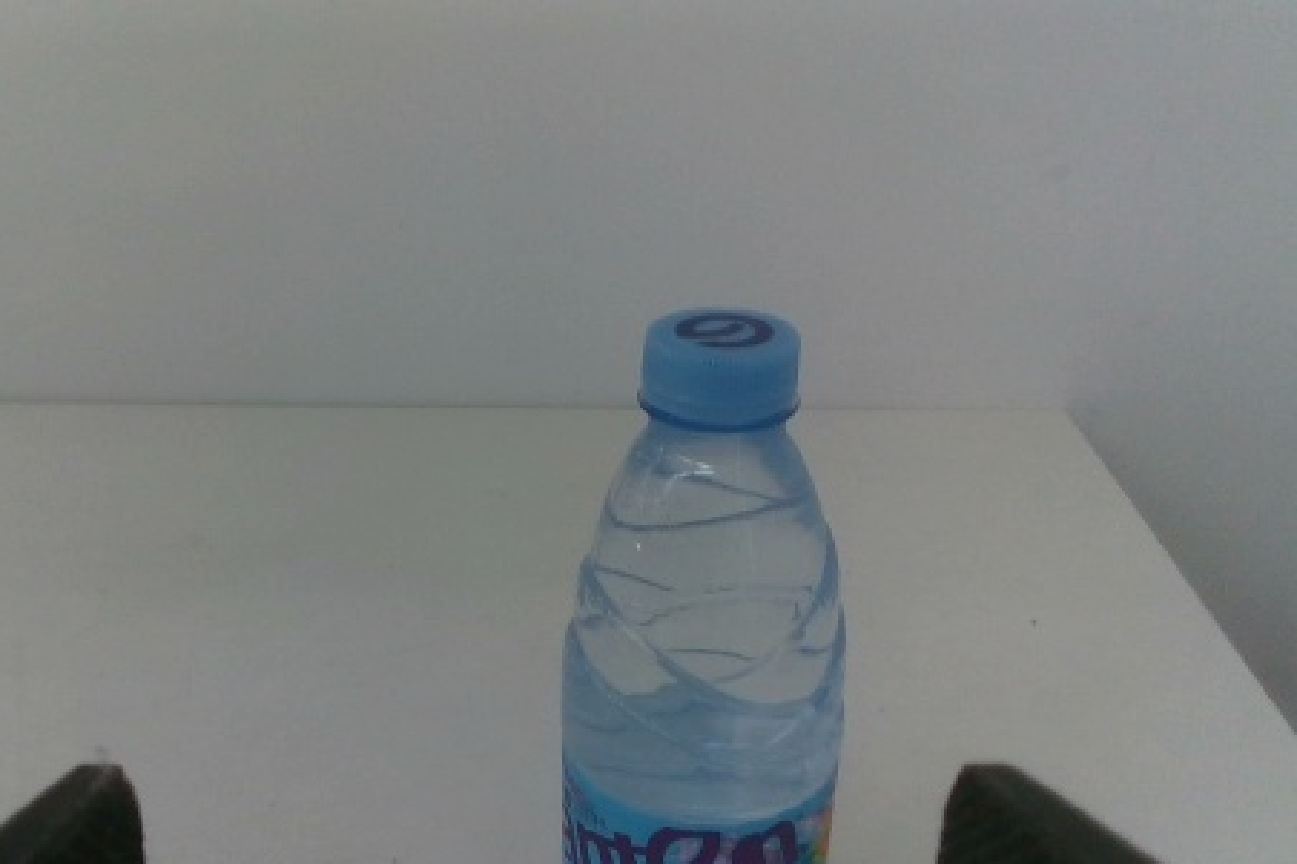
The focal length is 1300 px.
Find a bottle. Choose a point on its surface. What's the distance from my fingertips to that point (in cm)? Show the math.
Where the fingertips would meet: pixel (543, 861), depth ≈ 11.9 cm
Bottle: pixel (710, 630), depth ≈ 26.2 cm
Ahead = object depth − fingertip depth = 26.2 − 11.9 = 14.3 cm
Right of the fingertips ≈ 4.2 cm
Down from the fingertips ≈ -0.9 cm
Total distance = √(ahead² + right² + down²) = √(14.3² + 4.2² + (-0.9)²) = 14.9 cm
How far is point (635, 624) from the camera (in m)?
0.267
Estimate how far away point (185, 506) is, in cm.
55.3
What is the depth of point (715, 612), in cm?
26.0
